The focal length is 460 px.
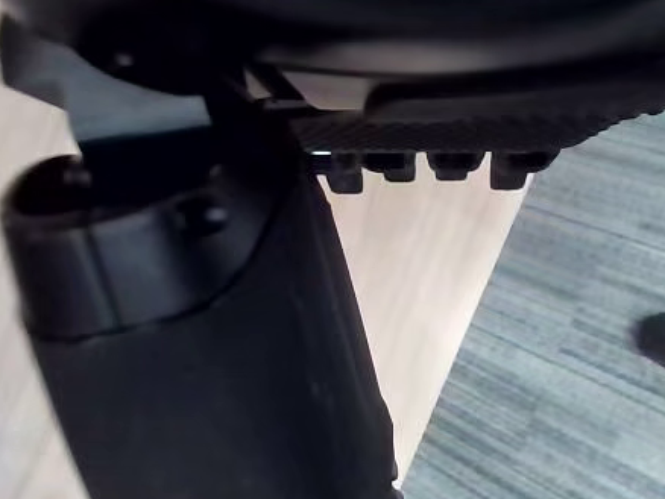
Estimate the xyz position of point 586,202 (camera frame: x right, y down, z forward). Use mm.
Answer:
(339, -63, 577)

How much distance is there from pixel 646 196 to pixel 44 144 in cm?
61.9

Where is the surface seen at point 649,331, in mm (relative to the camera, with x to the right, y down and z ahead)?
(382, 100, 507)

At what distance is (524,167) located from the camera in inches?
3.79

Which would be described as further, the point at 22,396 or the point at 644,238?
the point at 644,238

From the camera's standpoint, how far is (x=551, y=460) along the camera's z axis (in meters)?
0.528

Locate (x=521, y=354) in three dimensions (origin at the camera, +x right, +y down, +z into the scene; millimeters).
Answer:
(250, 140, 575)

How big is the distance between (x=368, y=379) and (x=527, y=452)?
0.579 m

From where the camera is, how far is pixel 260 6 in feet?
0.136

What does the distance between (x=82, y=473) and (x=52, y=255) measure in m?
0.027

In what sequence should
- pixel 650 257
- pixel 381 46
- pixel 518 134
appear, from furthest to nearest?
pixel 650 257 > pixel 518 134 > pixel 381 46

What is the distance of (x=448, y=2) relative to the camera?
40mm

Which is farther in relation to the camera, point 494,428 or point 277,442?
point 494,428

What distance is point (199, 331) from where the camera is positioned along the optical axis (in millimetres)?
47

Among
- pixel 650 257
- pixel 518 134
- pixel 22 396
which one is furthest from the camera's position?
pixel 650 257

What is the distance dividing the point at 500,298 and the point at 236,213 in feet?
2.009

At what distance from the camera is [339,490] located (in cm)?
5.7

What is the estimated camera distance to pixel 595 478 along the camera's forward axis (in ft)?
1.639

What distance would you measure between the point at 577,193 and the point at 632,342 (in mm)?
206

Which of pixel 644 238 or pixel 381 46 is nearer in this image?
pixel 381 46

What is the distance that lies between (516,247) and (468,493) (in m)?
0.335

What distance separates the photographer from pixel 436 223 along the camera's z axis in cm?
60.4

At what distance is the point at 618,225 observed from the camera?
55.1cm
